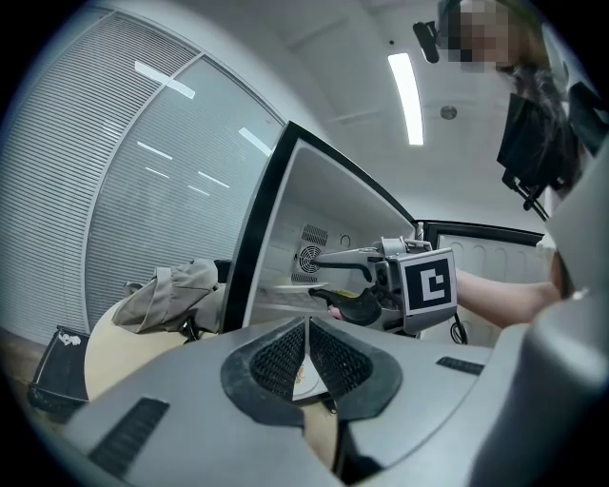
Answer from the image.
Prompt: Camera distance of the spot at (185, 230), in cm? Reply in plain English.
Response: The depth of the spot at (185, 230) is 81 centimetres.

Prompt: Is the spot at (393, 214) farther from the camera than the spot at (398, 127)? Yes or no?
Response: no

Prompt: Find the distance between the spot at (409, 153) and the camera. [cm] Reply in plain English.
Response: Measured from the camera, the spot at (409, 153) is 213 centimetres away.

